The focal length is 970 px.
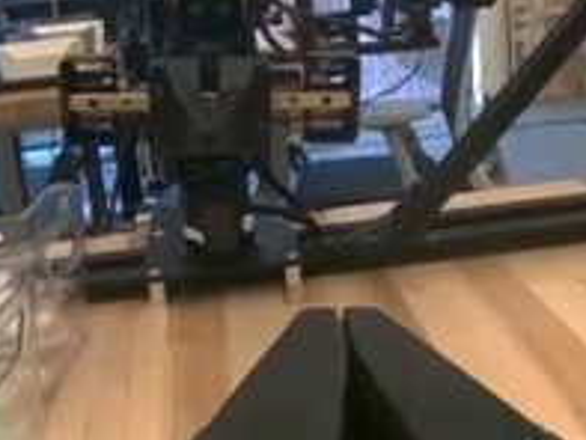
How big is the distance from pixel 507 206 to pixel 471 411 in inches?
30.53

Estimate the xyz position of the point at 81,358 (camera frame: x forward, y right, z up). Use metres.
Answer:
(0.663, -0.145, -0.095)

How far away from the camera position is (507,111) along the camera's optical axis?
2.487ft

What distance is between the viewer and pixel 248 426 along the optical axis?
75 mm

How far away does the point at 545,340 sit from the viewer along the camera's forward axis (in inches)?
24.39

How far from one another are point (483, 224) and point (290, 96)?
269 mm

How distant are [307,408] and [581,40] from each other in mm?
726

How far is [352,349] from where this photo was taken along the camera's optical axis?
94 mm

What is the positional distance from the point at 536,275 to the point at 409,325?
4.94 inches

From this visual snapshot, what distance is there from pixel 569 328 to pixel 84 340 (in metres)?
0.337

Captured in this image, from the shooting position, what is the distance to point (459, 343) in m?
0.632

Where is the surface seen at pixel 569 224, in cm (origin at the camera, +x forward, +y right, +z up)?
(79.4, 22.6, -0.3)

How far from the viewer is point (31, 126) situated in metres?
2.009

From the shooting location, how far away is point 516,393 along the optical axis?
1.830 ft

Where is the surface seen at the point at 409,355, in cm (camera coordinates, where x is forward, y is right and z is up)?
(9.2, 1.1, -1.3)

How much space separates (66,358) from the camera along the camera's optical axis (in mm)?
665

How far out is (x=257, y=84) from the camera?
22.48 inches

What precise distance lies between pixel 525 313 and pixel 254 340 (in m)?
0.186
